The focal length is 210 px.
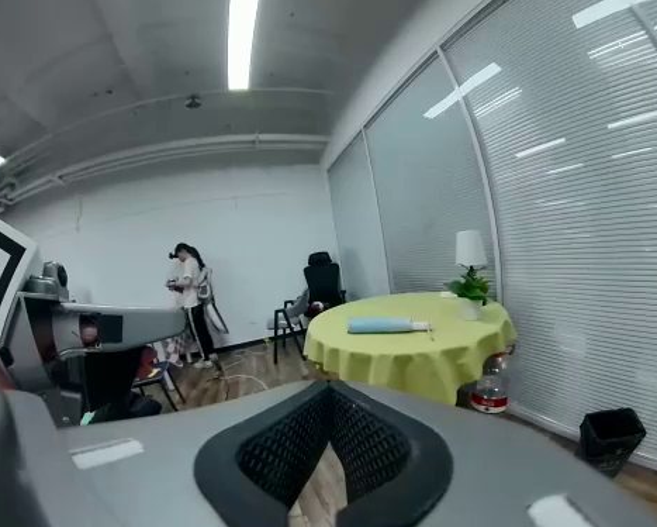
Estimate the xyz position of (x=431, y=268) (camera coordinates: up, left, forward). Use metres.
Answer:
(-0.035, -0.776, 1.512)

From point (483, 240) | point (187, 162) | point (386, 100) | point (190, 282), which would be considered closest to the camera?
point (483, 240)

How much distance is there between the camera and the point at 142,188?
2430 millimetres

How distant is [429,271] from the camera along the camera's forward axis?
5.022 ft

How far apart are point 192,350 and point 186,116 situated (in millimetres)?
3250

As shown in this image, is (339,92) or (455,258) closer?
(455,258)

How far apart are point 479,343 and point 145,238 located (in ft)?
11.876

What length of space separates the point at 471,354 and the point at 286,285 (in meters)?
2.687

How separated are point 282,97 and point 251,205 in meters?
1.606

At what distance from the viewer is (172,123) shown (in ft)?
7.549

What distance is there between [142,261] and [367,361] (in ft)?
10.637

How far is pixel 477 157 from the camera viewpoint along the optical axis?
1014 millimetres

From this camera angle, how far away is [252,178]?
2943 mm

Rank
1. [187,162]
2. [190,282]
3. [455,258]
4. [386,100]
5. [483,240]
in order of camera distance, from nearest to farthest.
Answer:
[483,240], [455,258], [386,100], [190,282], [187,162]

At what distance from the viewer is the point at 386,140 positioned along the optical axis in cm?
174.9

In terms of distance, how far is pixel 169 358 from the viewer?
1795 mm

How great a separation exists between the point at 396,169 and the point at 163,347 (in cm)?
282.8

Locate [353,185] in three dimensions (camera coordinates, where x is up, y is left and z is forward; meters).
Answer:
(0.926, -0.298, 2.427)

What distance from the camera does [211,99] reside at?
2.259m

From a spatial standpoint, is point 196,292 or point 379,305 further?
point 196,292

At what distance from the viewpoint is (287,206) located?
308.2 cm

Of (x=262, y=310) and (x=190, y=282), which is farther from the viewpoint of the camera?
(x=262, y=310)

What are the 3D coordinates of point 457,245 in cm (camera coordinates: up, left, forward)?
(9.3, -66.3, 98.9)
